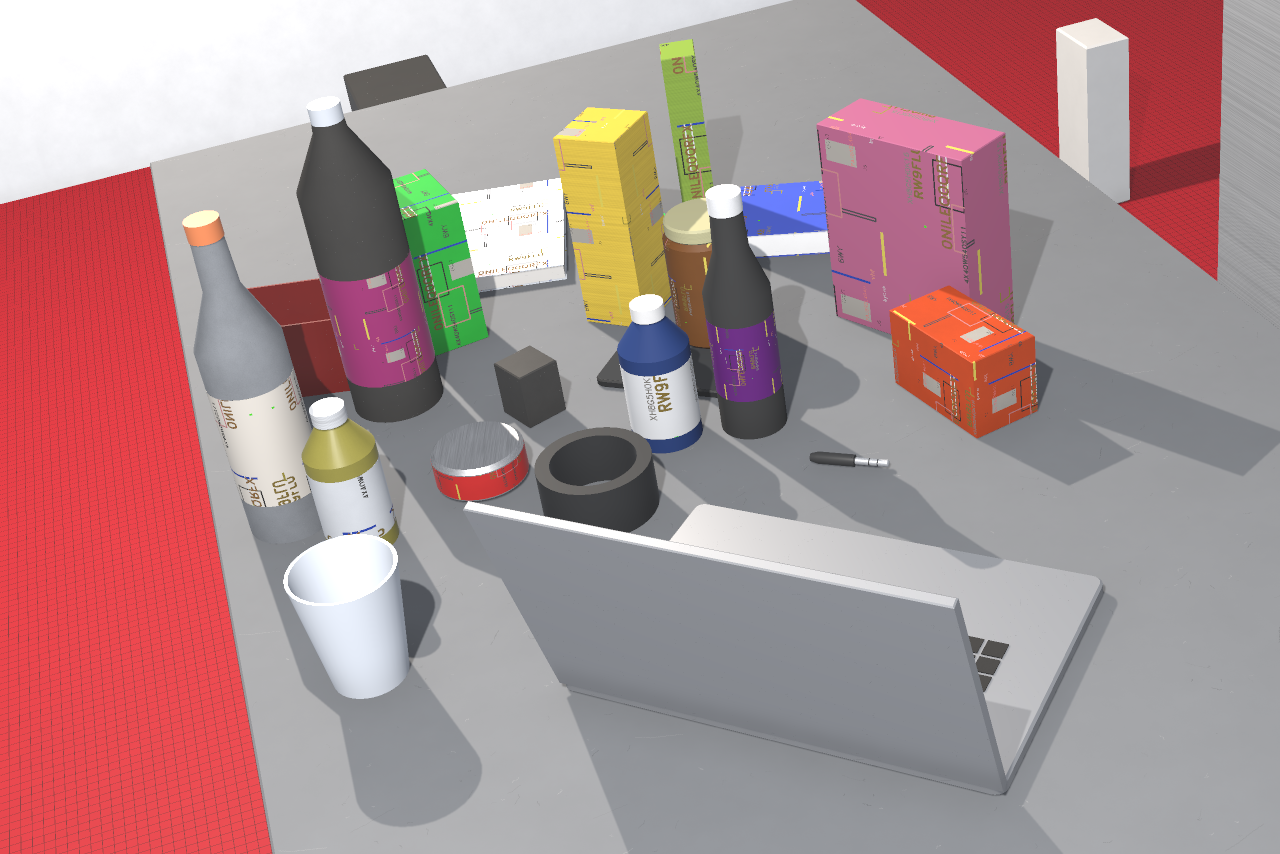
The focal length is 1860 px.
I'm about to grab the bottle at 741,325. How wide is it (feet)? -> 0.2 feet
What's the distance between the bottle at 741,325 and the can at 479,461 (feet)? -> 0.9 feet
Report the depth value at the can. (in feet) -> 5.4 feet
